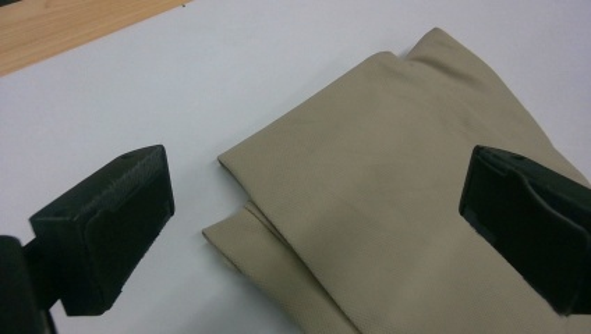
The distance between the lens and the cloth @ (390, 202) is 152 millimeters.
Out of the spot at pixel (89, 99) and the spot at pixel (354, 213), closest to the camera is the spot at pixel (354, 213).
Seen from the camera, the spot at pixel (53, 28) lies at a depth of 234 millimeters.
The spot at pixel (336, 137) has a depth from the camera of 165 millimeters.
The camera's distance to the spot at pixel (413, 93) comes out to 177 millimeters.
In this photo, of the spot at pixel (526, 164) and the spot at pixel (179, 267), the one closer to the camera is the spot at pixel (526, 164).
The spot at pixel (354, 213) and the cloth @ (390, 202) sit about 20 millimeters from each other.
